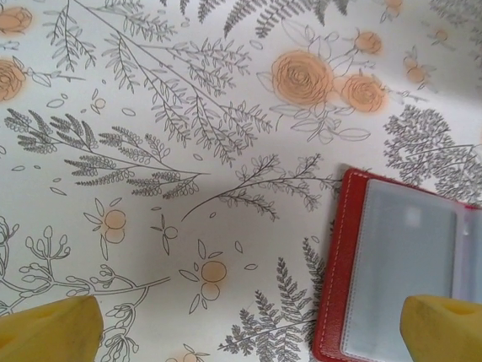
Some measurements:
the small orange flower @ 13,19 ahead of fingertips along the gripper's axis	14.5 cm
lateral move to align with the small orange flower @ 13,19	14.5 cm left
